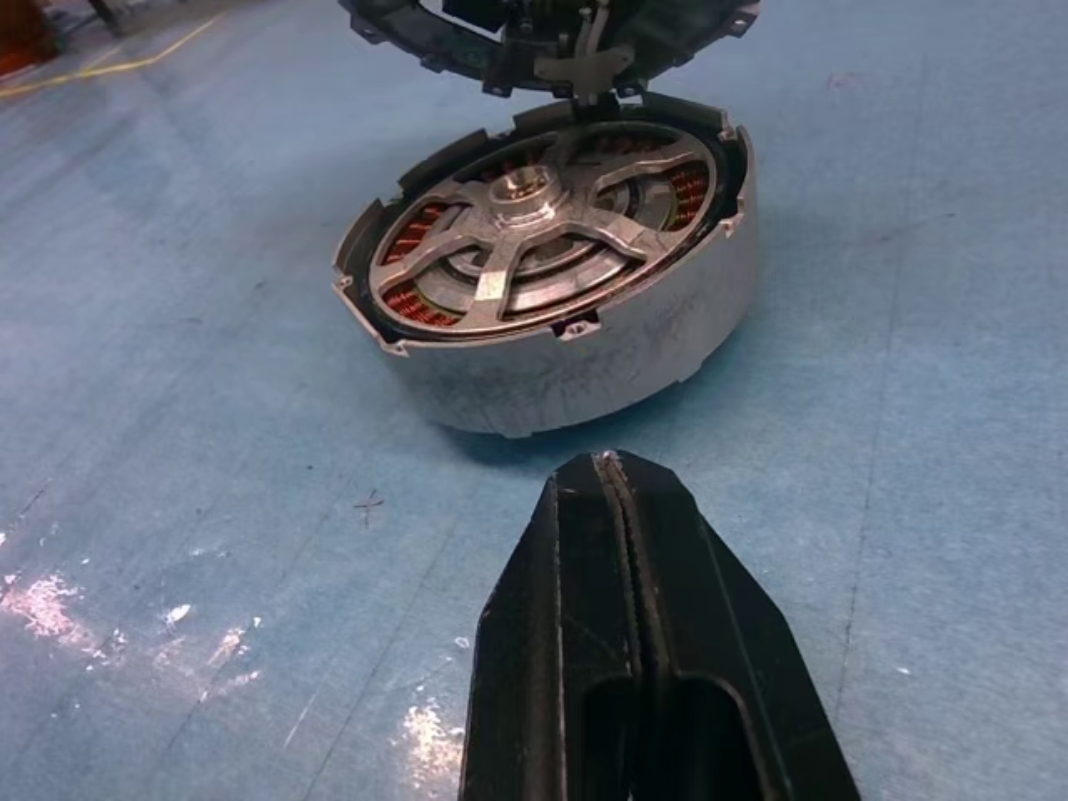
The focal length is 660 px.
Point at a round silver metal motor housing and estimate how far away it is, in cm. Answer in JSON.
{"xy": [554, 271], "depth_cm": 13.5}
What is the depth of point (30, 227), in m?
0.392
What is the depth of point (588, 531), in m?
0.076
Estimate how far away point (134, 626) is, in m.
0.148
